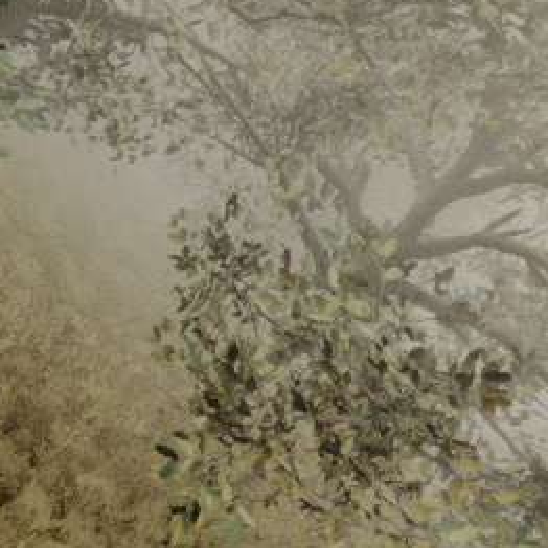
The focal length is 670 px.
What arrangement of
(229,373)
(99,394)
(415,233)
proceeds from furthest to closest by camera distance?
(415,233)
(99,394)
(229,373)

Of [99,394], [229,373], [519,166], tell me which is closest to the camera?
[229,373]

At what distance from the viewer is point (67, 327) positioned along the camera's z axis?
8849 millimetres

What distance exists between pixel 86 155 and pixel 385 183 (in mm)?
14946

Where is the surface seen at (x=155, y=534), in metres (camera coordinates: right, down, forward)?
(-1.18, 2.60, 6.41)

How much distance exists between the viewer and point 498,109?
9438mm

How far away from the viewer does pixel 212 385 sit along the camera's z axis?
5.57 m

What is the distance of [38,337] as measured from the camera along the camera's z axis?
7884 millimetres

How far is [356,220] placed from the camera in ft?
31.4

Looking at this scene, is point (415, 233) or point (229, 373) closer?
point (229, 373)

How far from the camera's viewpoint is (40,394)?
21.8ft

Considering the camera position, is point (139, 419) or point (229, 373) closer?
point (229, 373)

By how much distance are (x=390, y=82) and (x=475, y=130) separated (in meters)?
3.89

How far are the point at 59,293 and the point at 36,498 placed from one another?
19.8 feet

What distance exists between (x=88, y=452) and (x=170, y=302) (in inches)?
424

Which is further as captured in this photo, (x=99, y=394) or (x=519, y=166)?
(x=519, y=166)

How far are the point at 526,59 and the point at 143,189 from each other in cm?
3228

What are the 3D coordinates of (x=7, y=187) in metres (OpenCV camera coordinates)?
(-5.64, -1.84, 13.39)

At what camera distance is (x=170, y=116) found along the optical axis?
890 cm

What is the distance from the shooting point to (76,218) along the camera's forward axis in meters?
16.6

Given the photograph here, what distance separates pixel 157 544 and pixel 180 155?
68.8 ft

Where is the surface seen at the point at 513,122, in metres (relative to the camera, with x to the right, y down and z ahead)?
(2.87, -1.87, 9.63)

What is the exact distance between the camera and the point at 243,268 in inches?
252
